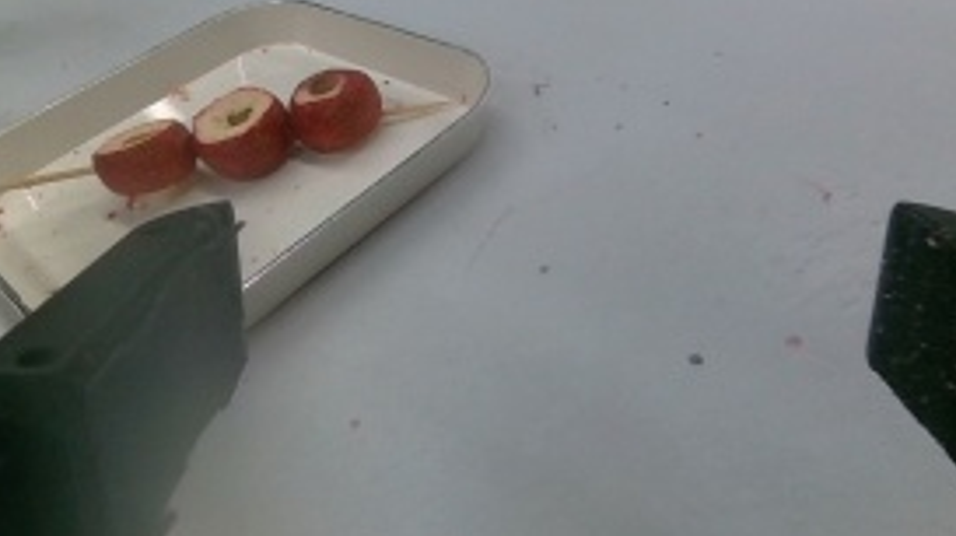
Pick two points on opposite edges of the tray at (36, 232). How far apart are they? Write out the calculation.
Real size ≈ 16.0 cm
Edge pixels: (9, 292), (454, 48)
Size in pixels = √((454 - 9)² + (292 - 48)²) = 508 px
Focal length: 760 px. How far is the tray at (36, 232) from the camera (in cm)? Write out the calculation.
Depth = focal length × real size / size in pixels = 760 × 16.0 / 508 = 23.9 cm
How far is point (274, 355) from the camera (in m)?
0.194
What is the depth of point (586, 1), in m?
0.311
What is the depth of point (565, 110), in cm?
25.5
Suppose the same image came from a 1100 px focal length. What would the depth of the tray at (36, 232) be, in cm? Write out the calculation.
Depth = focal length × real size / size in pixels = 1100 × 16.0 / 508 = 34.6 cm
